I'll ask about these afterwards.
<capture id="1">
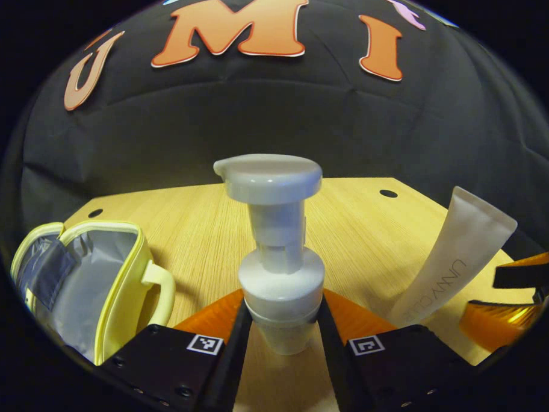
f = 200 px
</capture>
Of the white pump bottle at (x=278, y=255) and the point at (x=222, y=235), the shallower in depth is the white pump bottle at (x=278, y=255).
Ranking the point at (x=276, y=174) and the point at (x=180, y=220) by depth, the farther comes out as the point at (x=180, y=220).
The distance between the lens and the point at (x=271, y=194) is 0.06 meters.
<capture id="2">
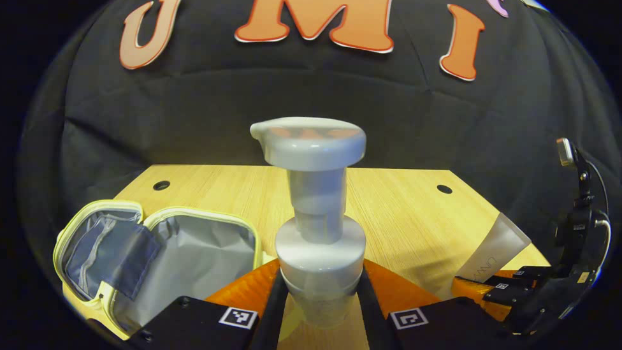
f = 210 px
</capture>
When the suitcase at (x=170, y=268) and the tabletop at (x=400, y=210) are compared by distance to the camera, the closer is the suitcase.
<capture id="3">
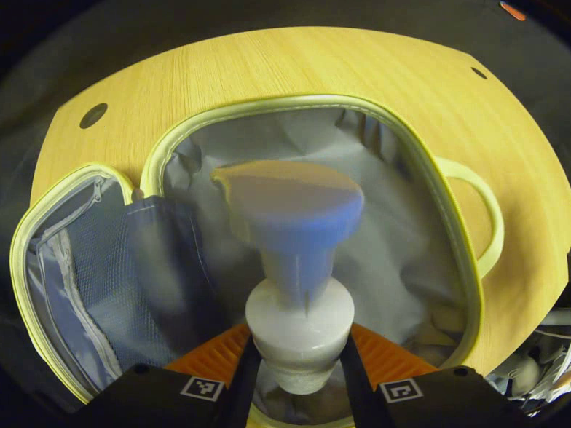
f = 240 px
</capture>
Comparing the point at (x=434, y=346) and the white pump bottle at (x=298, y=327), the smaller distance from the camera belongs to the white pump bottle at (x=298, y=327).
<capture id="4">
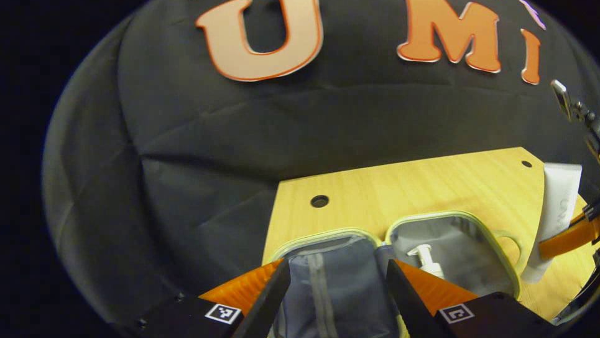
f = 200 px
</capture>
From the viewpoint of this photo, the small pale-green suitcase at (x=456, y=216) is 0.33 meters away.
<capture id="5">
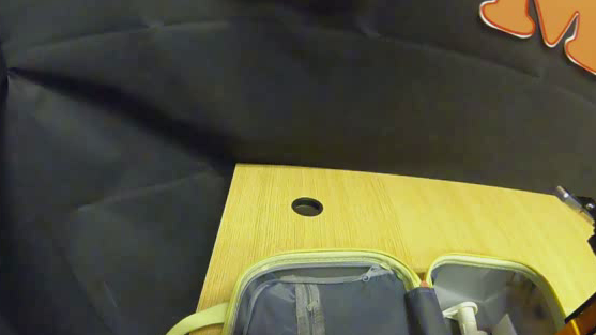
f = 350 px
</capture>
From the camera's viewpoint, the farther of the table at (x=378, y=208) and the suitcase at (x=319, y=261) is the table.
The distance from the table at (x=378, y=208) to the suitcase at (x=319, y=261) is 0.26 meters.
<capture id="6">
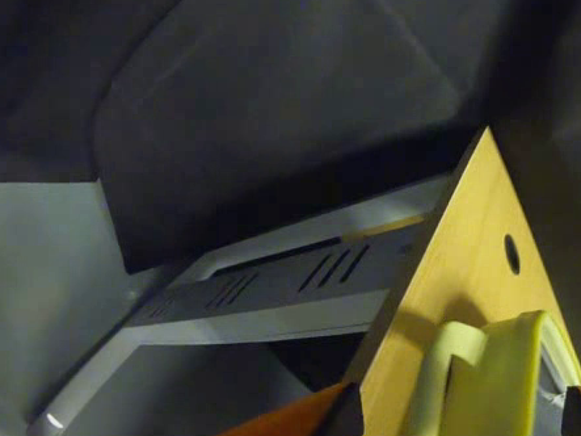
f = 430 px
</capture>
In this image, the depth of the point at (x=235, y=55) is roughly 0.51 meters.
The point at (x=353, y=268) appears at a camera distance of 0.40 meters.
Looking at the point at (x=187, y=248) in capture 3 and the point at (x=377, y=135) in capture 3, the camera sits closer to the point at (x=187, y=248) in capture 3.
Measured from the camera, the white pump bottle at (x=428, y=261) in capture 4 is 0.29 meters away.
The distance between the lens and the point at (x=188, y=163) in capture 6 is 0.65 meters.
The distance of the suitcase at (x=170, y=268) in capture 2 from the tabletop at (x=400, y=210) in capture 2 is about 0.52 meters.
